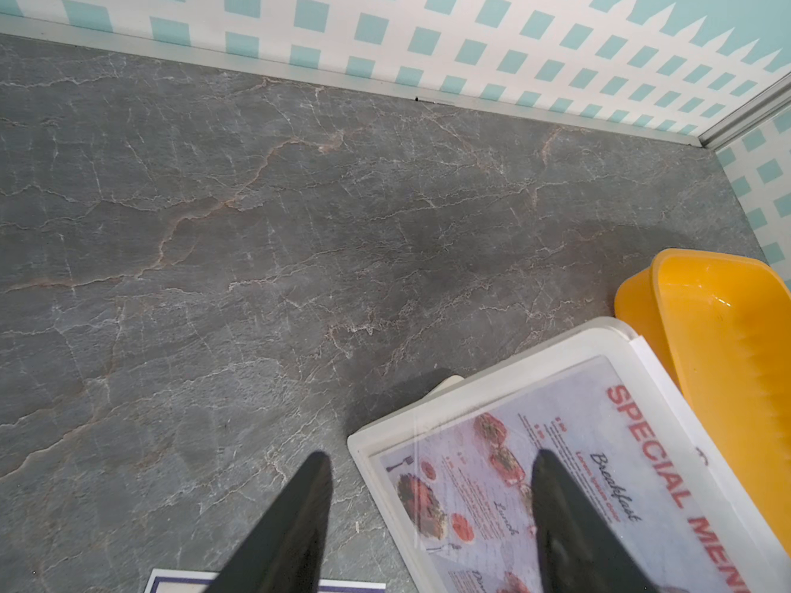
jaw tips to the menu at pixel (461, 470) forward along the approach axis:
7.7 cm
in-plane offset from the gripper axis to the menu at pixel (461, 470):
1.8 cm to the right, 10.7 cm down
